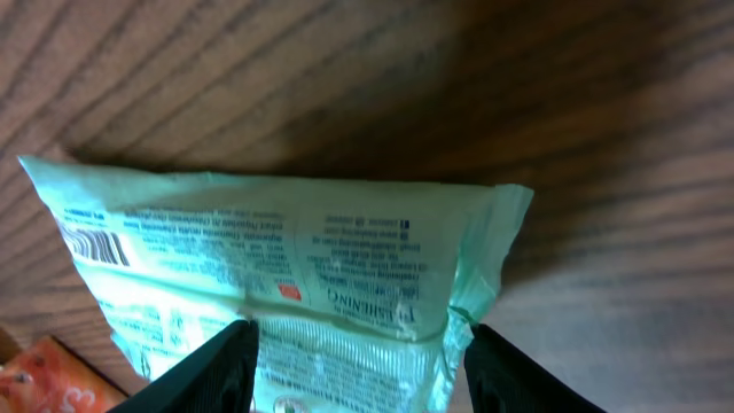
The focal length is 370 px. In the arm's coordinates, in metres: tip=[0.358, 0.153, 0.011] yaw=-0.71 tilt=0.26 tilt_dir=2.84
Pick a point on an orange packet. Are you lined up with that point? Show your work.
Orange packet: pixel (49, 384)
Spot straight below the gripper: (377, 293)
Gap right in the image ≈ -0.151 m
Gap up in the image ≈ -0.081 m
Image right, in the arm's axes = (cos(yaw), sin(yaw)) = (cos(-0.71), sin(-0.71)) = (0.758, -0.652)
Image up, in the arm's axes = (-sin(yaw), cos(yaw)) = (0.652, 0.758)
Move = gap right · image right + gap up · image up = -0.151 · (0.758, -0.652) + (-0.081) · (0.652, 0.758) = (-0.167, 0.037) m
Target = tip + move = (0.358, 0.153) + (-0.167, 0.037) = (0.191, 0.190) m
Length of the move = √((-0.167)² + 0.037²) = 0.171 m
Lined up (within 0.02 m)? 0.171 ≥ 0.02, so no
